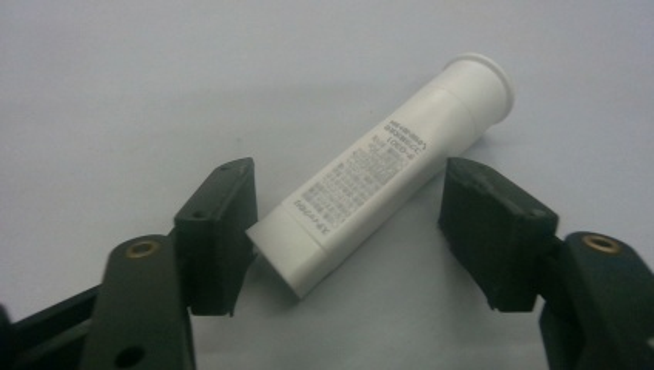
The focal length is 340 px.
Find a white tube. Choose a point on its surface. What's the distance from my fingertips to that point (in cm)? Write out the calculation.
Where the fingertips would meet: pixel (353, 204), depth: about 11.2 cm
White tube: pixel (323, 219), depth: about 8.3 cm
Forward = object depth - fingertip depth = 8.3 - 11.2 = -2.9 cm
Right of the fingertips: about -1.0 cm
Down from the fingertips: about 0.2 cm
Straight-line distance = sqrt(forward^2 + right^2 + down^2) = sqrt((-2.9)^2 + (-1.0)^2 + 0.2^2) = 3.1 cm
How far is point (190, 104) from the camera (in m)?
0.128
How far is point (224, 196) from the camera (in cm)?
7.4
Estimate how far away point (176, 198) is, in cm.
10.9
